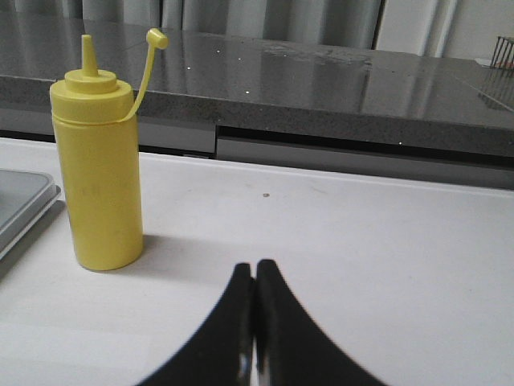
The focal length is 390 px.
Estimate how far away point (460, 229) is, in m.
0.480
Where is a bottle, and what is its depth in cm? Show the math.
Position in the image: (99, 185)
Edges: (84, 267), (108, 71)
Size in pixels = √((108 − 84)² + (267 − 71)²) = 197 px
Actual size ≈ 17.5 cm
Depth = focal length × actual size / size in pixels = 390 × 17.5 / 197 = 34.6 cm
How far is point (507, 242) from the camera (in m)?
0.463
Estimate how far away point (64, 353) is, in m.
0.291
